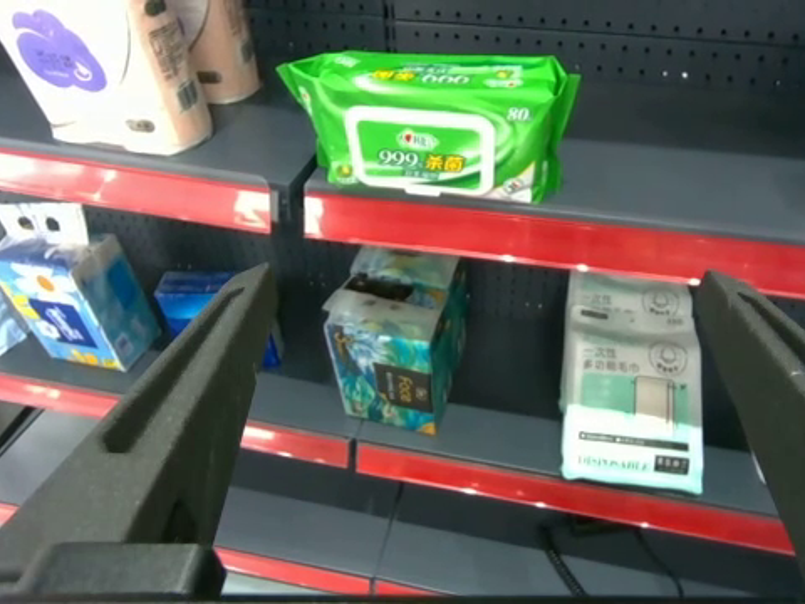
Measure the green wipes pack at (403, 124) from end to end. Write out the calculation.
Real span ~ 19.1 cm
Edges: (312, 121), (562, 130)
Span in pixels = sqrt((562 - 312)**2 + (130 - 121)**2) = 250 px
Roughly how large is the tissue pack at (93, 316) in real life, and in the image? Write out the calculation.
Real span ~ 19.7 cm
Edges: (44, 241), (127, 368)
Span in pixels = sqrt((127 - 44)**2 + (368 - 241)**2) = 152 px
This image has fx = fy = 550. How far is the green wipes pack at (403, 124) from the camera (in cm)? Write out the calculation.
Distance from the camera = focal length * real span / span in pixels = 550 * 19.1 / 250 = 42.0 cm
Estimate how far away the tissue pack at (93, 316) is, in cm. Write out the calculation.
Distance from the camera = focal length * real span / span in pixels = 550 * 19.7 / 152 = 71.3 cm
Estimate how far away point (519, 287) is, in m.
0.859
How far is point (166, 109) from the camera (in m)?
0.473
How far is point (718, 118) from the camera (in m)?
0.576
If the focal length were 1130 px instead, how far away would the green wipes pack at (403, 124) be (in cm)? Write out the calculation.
Distance from the camera = focal length * real span / span in pixels = 1130 * 19.1 / 250 = 86.3 cm
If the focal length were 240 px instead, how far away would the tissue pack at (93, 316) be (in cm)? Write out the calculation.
Distance from the camera = focal length * real span / span in pixels = 240 * 19.7 / 152 = 31.1 cm
